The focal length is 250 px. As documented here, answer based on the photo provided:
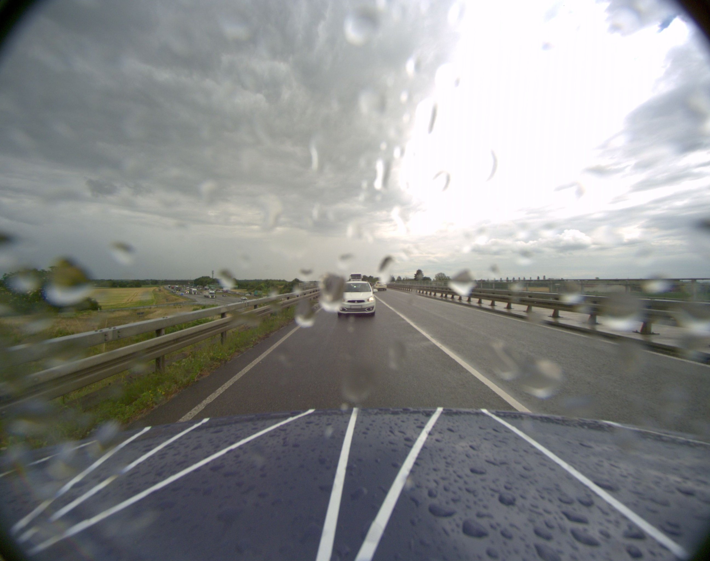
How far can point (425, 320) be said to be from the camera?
9.96 m

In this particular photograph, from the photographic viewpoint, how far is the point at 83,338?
156 ft

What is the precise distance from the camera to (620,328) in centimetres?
741

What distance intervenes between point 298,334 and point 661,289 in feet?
39.4

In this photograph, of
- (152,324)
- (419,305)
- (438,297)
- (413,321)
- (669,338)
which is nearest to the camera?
(669,338)

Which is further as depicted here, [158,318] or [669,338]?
[158,318]

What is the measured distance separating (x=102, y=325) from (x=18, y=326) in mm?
11974

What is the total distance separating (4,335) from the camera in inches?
1774

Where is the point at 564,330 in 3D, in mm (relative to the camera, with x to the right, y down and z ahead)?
(6118, 1387, 7317)

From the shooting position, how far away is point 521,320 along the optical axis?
9167mm

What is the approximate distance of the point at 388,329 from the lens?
8.12m

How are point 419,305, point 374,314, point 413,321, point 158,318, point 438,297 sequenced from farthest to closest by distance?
point 158,318, point 438,297, point 419,305, point 374,314, point 413,321

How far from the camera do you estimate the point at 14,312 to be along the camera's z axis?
6355 cm

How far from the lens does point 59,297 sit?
7061 centimetres

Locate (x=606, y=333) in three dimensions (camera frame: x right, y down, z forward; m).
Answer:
(6.82, 1.36, 6.79)

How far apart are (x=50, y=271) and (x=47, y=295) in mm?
7371

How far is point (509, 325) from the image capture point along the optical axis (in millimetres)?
8556

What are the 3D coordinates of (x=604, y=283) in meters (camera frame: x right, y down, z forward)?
(10.15, 0.01, 10.20)

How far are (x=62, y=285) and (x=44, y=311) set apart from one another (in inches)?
305

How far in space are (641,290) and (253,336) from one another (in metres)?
13.2

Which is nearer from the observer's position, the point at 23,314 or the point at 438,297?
the point at 438,297

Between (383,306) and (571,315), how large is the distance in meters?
9.11

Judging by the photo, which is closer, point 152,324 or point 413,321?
point 413,321
